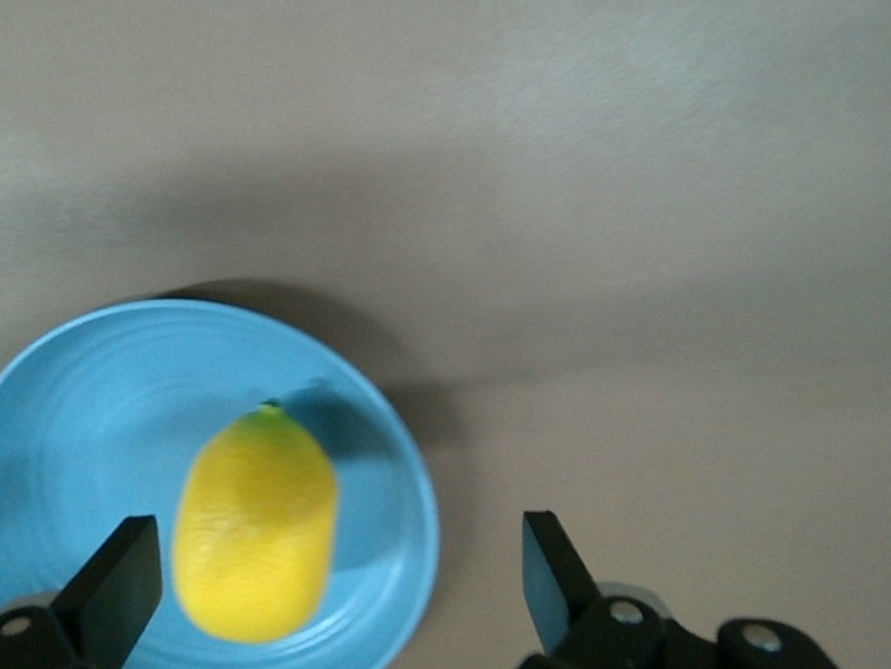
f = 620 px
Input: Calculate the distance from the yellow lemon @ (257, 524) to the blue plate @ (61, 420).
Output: 10.9 cm
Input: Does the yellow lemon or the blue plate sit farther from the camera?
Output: the blue plate
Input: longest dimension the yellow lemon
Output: 8.6 cm
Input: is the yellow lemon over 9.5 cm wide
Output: no
